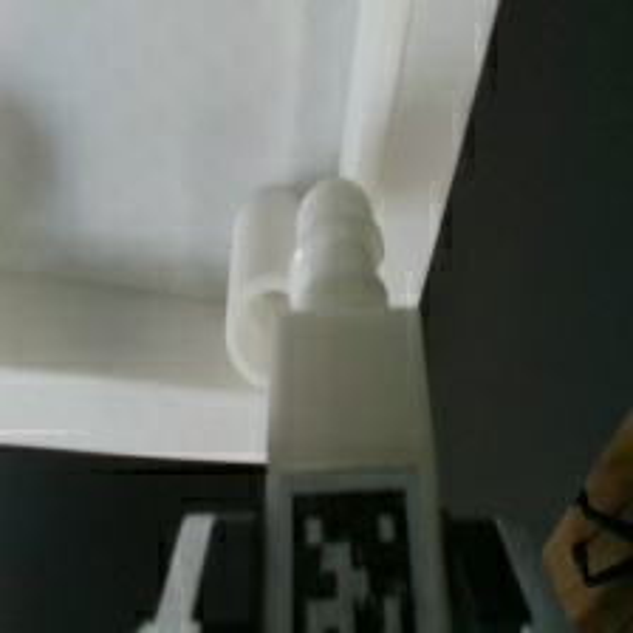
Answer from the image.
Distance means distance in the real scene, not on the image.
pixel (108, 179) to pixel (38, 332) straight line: 4 centimeters
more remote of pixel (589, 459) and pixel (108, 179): Pixel (589, 459)
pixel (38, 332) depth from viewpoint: 15 centimeters
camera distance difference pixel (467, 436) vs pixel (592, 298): 4 centimeters
